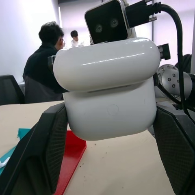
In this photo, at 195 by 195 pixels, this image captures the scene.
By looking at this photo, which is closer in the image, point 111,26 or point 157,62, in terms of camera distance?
point 157,62

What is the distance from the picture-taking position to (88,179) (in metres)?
0.268

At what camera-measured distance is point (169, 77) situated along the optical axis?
24.0 cm

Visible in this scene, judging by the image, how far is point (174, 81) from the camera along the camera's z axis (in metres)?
0.239

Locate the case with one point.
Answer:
(110,93)

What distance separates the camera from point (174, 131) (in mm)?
69

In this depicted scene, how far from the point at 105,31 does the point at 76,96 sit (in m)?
0.103

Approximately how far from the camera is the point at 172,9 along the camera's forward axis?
144 mm

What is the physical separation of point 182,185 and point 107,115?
0.145 feet

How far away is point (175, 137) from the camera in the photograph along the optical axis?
0.068 meters

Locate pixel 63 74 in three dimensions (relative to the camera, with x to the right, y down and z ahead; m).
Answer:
(-0.016, -0.011, 0.076)

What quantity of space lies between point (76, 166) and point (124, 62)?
270 mm

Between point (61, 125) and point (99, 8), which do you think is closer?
point (61, 125)

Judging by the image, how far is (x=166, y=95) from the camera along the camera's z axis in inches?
9.13

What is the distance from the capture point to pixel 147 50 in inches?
2.97

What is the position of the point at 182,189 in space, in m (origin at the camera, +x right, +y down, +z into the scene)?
(0.034, 0.038, 0.064)

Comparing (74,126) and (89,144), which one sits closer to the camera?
(74,126)

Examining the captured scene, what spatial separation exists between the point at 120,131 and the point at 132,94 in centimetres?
2.1
